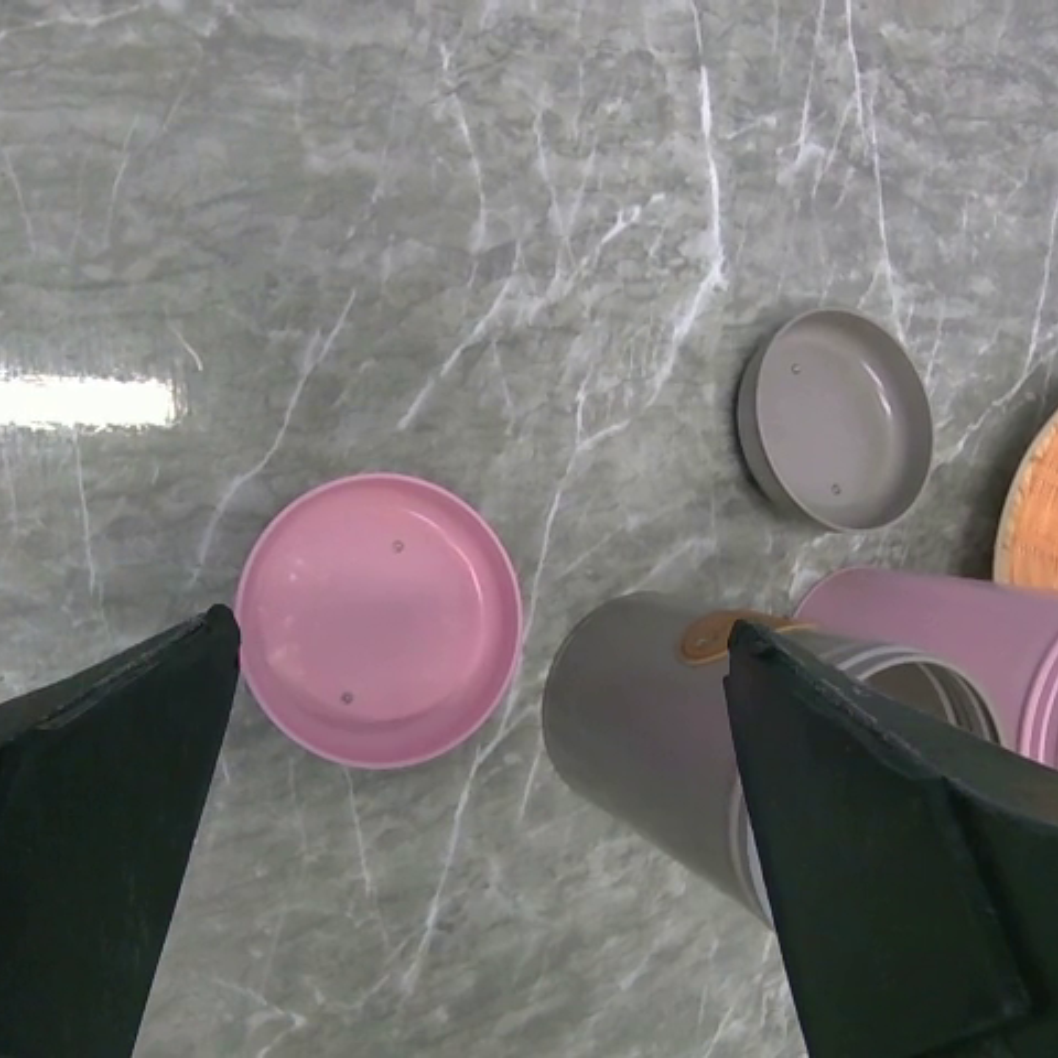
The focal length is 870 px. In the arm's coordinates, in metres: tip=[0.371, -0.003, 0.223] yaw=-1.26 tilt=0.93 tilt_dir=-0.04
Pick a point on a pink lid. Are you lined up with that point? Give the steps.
Pink lid: at (380, 589)
Going straight down, the gripper lands at: (283, 566)
Offset right in the picture ≈ 0.038 m
Offset up in the picture ≈ -0.009 m
Picture right, in the arm's axes = (cos(yaw), sin(yaw)) = (cos(-1.26), sin(-1.26)) = (0.306, -0.952)
Picture up, in the arm's axes = (-sin(yaw), cos(yaw)) = (0.952, 0.306)
Move = offset right × picture right + offset up × picture up = 0.038 × (0.306, -0.952) + (-0.009) × (0.952, 0.306) = (0.003, -0.039) m
Target = tip + move = (0.371, -0.003) + (0.003, -0.039) = (0.374, -0.042) m
Length of the move = √(0.003² + (-0.039)²) = 0.039 m
Lined up (within 0.02 m)? 0.039 ≥ 0.02, so no
